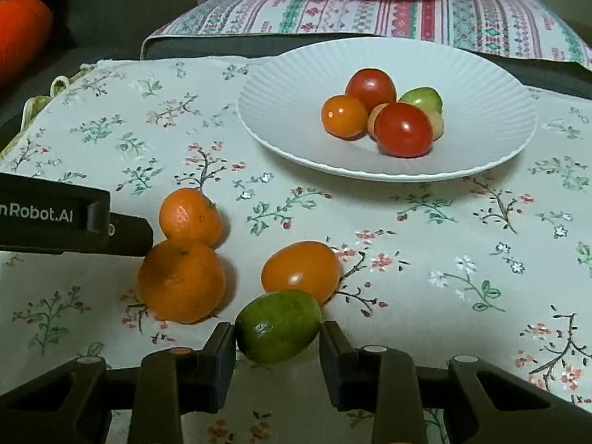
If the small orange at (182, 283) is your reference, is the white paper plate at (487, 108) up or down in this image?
up

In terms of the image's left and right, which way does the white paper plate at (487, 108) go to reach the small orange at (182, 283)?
left

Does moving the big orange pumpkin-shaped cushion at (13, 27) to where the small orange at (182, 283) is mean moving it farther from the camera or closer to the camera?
closer

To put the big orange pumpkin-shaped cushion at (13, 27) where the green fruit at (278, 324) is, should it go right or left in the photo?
right

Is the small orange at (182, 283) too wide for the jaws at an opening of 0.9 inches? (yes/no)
yes

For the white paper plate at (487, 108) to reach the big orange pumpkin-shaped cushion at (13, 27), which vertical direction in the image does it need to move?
up

